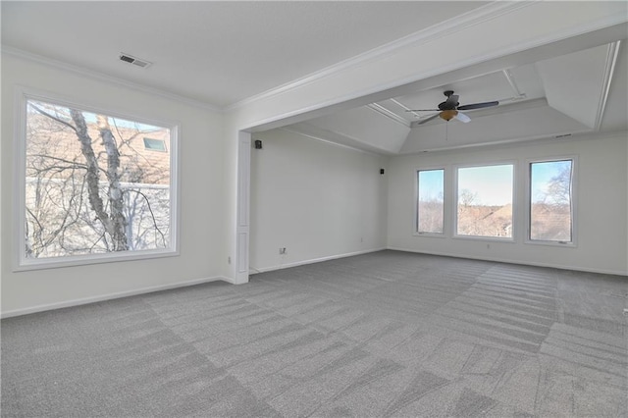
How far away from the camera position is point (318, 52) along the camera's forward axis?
308 cm

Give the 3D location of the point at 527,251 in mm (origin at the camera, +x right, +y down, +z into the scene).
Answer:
(4652, 930, 6574)

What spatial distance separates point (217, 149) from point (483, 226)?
6.25 metres

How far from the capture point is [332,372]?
2.20 m

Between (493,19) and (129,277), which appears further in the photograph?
(129,277)

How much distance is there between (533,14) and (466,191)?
5827mm

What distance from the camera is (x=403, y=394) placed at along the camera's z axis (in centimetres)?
195

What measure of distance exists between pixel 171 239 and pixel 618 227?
785 centimetres

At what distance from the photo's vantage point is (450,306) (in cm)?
370

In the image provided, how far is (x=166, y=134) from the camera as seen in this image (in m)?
4.36

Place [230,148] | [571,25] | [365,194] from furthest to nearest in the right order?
[365,194], [230,148], [571,25]

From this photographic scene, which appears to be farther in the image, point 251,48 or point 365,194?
point 365,194

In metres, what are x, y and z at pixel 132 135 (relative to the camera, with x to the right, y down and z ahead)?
(-2.44, -0.98, 4.06)

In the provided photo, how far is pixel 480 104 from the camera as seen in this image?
457cm

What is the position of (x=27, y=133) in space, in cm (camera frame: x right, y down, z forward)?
(-310, -81, 327)

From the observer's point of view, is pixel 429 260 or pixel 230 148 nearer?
pixel 230 148

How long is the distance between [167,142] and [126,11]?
2.10 meters

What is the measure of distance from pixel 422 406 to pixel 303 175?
191 inches

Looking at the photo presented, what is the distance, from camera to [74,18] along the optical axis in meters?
2.56

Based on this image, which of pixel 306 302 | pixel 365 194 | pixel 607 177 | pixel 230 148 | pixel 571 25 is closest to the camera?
pixel 571 25

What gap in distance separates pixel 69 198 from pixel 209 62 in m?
2.30

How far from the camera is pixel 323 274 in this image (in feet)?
17.6

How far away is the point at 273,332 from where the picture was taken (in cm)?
288
